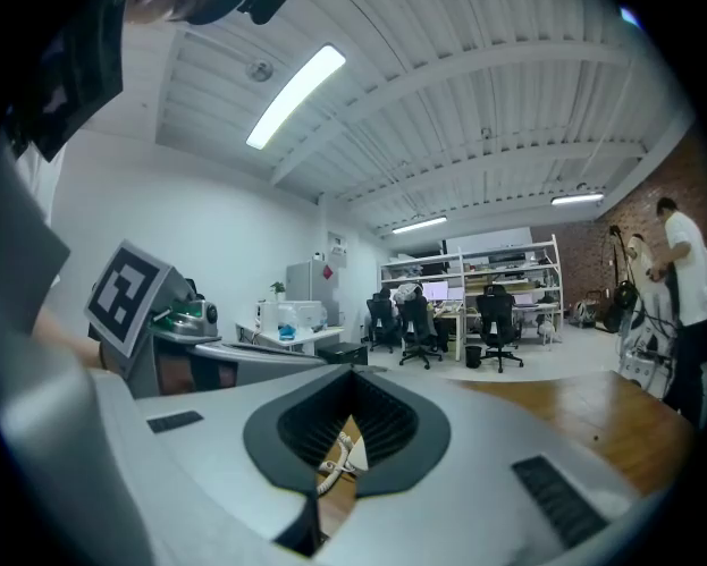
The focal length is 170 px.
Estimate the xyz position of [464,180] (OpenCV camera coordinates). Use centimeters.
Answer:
(185.6, -169.4, 229.4)

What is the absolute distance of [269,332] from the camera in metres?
1.242

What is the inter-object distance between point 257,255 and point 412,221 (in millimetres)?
3515

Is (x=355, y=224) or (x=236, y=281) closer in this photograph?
(x=236, y=281)

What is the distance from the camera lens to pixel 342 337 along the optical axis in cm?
283.7

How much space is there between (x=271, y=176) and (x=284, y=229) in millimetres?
830

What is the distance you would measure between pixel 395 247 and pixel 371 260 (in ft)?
3.411

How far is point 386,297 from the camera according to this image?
3.107 m

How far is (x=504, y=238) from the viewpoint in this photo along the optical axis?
4.191 metres

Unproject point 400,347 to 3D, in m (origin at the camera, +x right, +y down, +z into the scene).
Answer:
(0.872, 1.214, 3.034)

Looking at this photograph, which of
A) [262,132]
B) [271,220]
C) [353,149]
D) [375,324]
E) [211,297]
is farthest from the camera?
[375,324]

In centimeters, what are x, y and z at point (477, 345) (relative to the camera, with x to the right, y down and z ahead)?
(225.5, 114.3, 262.7)

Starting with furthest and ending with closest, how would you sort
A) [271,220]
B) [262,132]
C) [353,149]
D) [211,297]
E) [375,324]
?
[375,324] > [271,220] > [353,149] > [211,297] > [262,132]

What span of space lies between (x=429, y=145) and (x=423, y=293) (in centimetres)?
248.0

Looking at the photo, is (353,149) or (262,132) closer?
(262,132)

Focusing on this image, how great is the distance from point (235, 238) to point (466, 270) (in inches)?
154.31

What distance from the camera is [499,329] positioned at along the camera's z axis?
1.722 meters

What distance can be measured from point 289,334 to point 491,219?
4.345 m

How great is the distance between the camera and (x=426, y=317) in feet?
7.202

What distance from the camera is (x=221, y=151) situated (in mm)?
1508

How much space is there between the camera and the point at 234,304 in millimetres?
1759

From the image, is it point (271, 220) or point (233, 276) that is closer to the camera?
point (233, 276)

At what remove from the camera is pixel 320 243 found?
8.907ft
